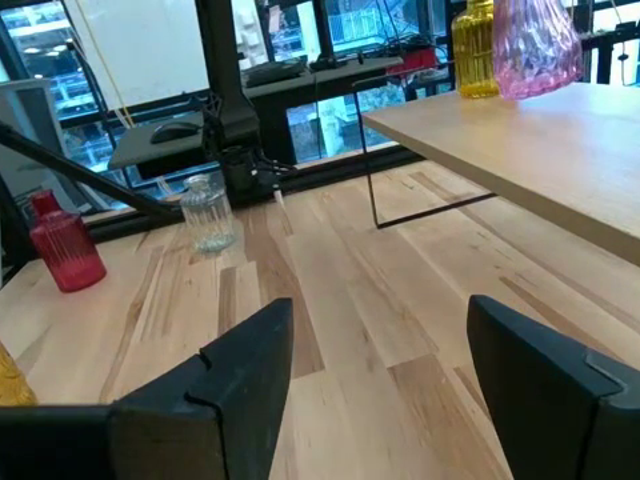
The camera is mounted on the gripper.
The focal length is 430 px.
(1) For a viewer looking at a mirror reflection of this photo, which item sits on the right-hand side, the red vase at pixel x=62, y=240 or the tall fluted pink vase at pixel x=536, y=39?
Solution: The red vase.
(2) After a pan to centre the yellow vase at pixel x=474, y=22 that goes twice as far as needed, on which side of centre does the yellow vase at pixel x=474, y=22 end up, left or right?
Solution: Left.
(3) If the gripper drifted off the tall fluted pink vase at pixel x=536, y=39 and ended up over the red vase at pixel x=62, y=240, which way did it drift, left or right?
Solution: Left.
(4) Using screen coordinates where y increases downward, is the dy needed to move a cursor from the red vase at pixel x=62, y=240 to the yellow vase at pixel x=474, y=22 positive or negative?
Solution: Negative.
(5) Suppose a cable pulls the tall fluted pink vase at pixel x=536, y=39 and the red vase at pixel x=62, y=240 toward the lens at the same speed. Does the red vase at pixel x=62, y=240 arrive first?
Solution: No.
